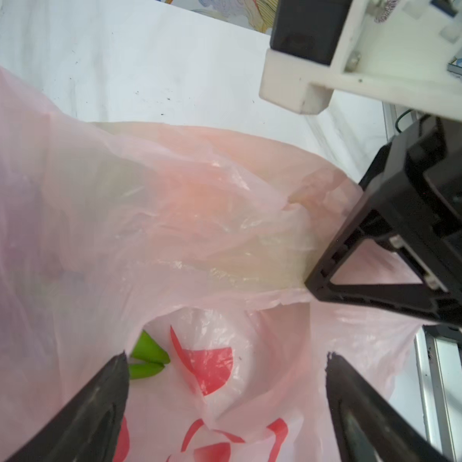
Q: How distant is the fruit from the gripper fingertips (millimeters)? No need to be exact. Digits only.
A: 92
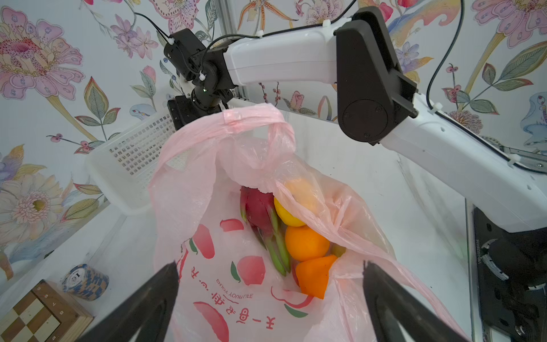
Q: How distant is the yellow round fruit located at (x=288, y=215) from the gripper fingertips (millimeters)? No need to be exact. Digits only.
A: 207
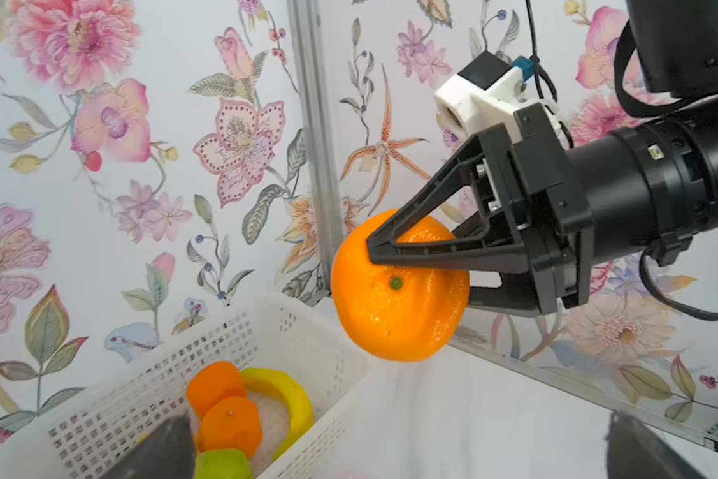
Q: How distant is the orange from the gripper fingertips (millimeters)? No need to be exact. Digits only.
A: 113
